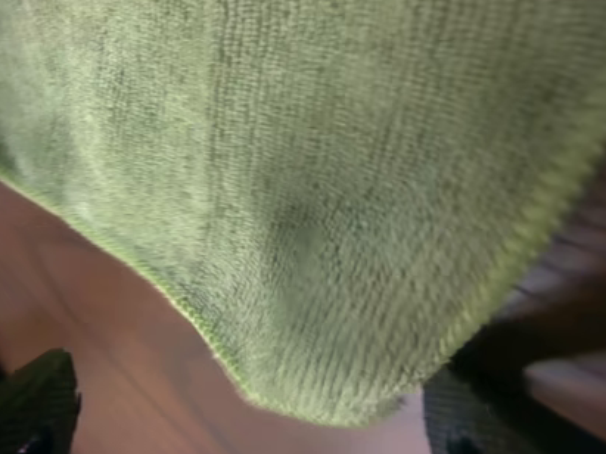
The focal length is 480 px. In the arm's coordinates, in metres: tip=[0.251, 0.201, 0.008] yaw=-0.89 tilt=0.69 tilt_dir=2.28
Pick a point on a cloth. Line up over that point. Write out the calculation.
Cloth: pixel (311, 121)
Going straight down, the gripper lands at: (295, 338)
Error right in the image ≈ -0.002 m
Error up in the image ≈ 0.048 m
Image right, in the arm's axes = (cos(yaw), sin(yaw)) = (cos(-0.89), sin(-0.89)) = (0.629, -0.777)
Image up, in the arm's axes = (-sin(yaw), cos(yaw)) = (0.777, 0.629)
Move = error right * image right + error up * image up = -0.002 * (0.629, -0.777) + 0.048 * (0.777, 0.629) = (0.036, 0.032) m
New position = tip + move = (0.251, 0.201) + (0.036, 0.032) = (0.287, 0.233) m
Distance to move = sqrt(0.036^2 + 0.032^2) = 0.048 m
Lined up already (within 0.02 m)? 0.048 >= 0.02, so no
